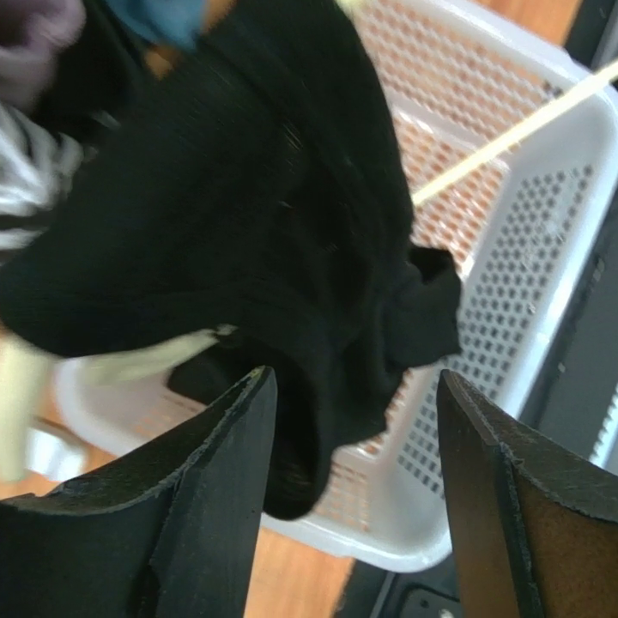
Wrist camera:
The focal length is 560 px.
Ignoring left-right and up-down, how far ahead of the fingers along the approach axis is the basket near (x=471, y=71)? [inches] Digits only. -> 12.0
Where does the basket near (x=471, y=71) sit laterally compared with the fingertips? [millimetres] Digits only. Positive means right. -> 78
